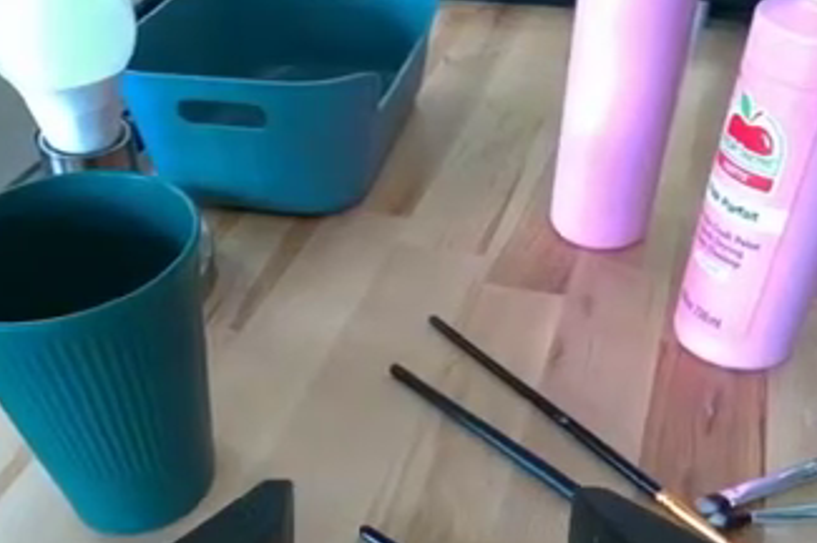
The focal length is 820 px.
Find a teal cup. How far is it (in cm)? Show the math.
Location: (61, 277)
Endpoints: (12, 190), (213, 466)
Size in the image = √((213 - 12)² + (466 - 190)²) = 341 px
Physical size ≈ 11.4 cm
Distance = focal length × physical size / size in the image = 820 × 11.4 / 341 = 27.4 cm
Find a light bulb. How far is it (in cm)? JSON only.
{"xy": [54, 13], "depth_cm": 29.1}
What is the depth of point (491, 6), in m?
0.66
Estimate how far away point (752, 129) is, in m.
0.27
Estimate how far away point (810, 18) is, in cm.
24.7
